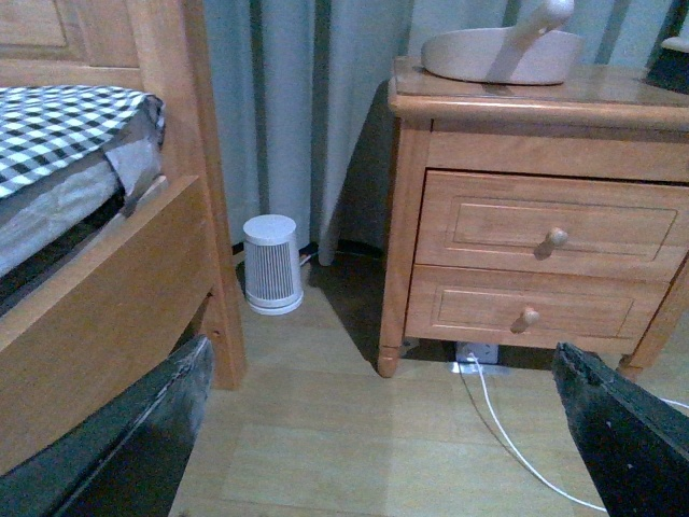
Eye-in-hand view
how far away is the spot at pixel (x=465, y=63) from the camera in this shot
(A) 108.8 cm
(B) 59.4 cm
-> (B)
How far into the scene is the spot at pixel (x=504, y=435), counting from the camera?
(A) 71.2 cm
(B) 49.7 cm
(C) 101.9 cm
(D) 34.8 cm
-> (A)
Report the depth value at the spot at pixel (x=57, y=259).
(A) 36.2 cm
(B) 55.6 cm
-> (A)
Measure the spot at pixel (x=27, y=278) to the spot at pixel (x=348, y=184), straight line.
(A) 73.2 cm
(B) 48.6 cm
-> (A)
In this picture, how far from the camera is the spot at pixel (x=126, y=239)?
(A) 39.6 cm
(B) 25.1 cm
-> (A)
